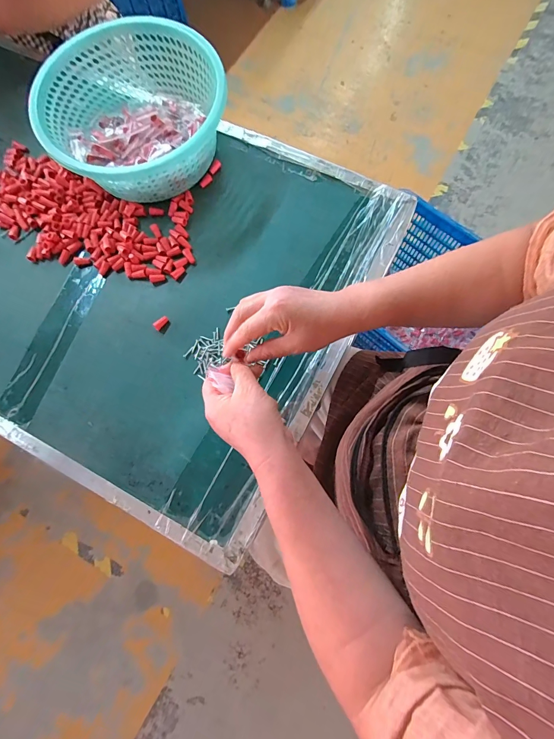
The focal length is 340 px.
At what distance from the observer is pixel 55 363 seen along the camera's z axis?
19.37 inches

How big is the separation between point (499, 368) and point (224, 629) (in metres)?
1.204

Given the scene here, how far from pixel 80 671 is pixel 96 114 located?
1.454m

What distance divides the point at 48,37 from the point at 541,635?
1.114 meters

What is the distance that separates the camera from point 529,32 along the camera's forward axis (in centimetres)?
171.3

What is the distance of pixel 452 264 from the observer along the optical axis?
1.105 feet

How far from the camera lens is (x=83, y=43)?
1.673 feet

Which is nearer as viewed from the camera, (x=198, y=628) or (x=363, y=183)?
(x=363, y=183)

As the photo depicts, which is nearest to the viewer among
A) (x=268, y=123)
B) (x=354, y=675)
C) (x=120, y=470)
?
(x=354, y=675)

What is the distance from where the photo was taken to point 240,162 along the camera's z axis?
0.569 metres

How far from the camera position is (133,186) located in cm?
49.5

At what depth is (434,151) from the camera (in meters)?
1.502

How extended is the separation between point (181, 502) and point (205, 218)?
42.7cm

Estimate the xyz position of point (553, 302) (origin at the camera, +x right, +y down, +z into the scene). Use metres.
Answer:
(0.166, -0.040, 0.206)

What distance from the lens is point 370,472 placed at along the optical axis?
35.7 cm

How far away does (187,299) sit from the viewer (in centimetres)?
50.7

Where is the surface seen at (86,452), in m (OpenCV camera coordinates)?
(-0.259, 0.114, 0.456)

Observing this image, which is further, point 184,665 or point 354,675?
point 184,665

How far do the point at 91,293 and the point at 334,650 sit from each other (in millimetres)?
537

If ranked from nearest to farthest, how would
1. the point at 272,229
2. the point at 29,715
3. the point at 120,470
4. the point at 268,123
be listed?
the point at 120,470 < the point at 272,229 < the point at 29,715 < the point at 268,123

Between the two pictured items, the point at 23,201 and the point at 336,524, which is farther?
the point at 23,201

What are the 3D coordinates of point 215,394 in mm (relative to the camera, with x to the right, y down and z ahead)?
(-63, 26, 348)

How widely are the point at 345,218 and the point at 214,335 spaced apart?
0.908 feet
